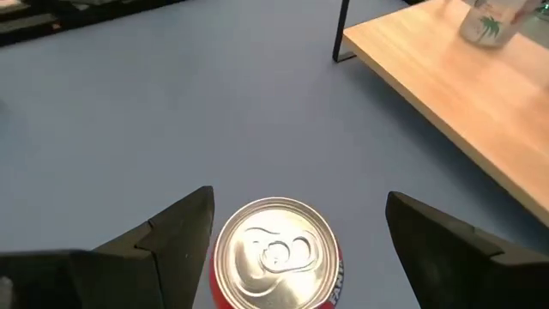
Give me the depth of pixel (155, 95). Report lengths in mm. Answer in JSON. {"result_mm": 347}
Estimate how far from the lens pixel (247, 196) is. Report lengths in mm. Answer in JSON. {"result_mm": 265}
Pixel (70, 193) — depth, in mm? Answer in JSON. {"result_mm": 271}
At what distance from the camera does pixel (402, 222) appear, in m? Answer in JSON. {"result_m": 0.09}
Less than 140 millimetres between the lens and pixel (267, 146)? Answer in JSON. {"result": false}
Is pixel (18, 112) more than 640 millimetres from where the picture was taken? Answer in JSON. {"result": false}
